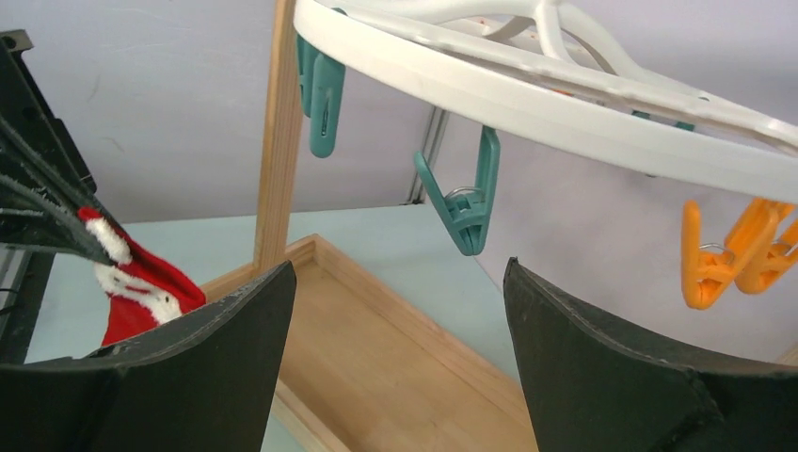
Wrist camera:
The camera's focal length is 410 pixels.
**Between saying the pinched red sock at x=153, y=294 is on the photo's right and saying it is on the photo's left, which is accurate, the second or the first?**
the second

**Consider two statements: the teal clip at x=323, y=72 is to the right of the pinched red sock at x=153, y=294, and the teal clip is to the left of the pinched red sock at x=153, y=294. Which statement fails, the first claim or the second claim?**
the second claim

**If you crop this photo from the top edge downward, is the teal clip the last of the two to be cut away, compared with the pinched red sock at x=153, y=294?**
no

